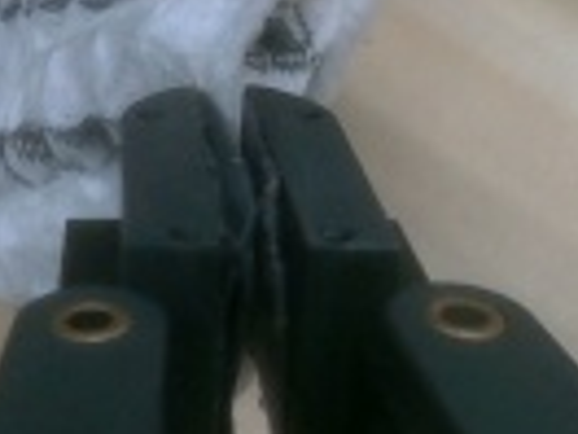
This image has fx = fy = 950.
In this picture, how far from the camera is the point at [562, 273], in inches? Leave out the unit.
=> 7.0
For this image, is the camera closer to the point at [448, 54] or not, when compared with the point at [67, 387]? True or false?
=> False
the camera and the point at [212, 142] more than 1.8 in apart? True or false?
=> True
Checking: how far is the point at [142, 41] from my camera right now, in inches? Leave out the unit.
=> 4.9
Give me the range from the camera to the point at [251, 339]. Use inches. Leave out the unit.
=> 3.5
